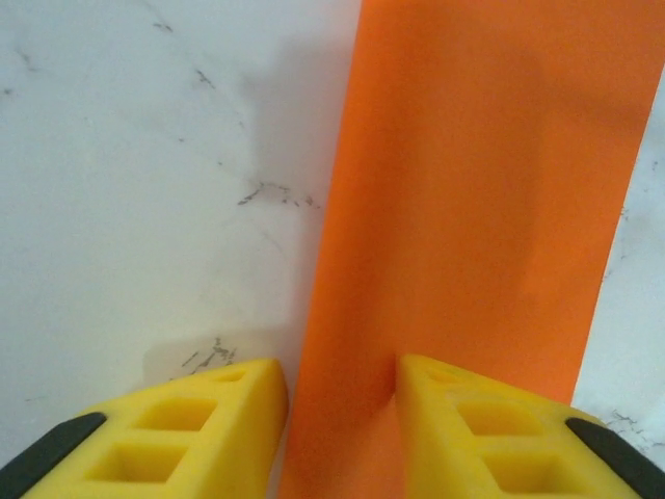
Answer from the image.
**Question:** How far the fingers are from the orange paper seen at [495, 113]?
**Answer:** Estimated at 7.1 centimetres.

